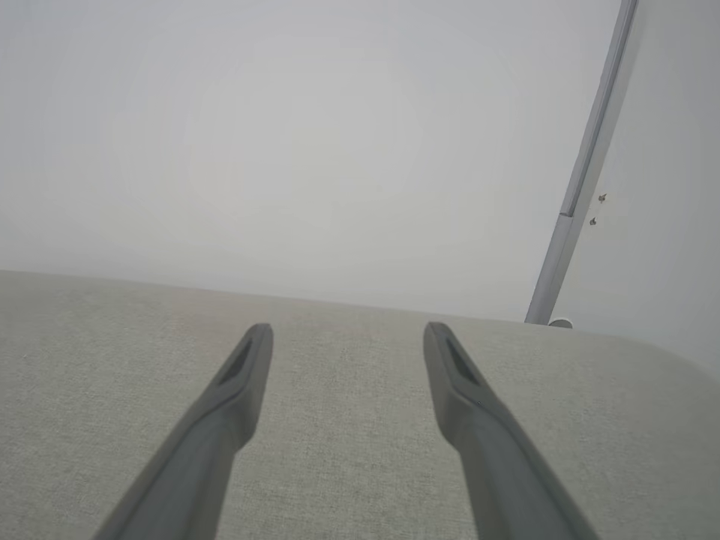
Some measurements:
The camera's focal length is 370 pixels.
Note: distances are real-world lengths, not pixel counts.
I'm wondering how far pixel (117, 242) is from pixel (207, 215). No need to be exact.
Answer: Estimated: 174 millimetres.
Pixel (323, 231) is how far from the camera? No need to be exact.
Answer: Estimated at 602 millimetres.
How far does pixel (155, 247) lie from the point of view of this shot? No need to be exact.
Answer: About 613 millimetres from the camera.
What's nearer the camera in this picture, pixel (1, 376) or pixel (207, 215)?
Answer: pixel (1, 376)
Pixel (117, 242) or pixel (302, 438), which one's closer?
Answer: It looks like pixel (302, 438) is nearer.
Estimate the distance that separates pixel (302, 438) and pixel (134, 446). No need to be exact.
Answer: About 113 millimetres, straight-line.
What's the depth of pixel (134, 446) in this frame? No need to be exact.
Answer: 239 millimetres, roughly.
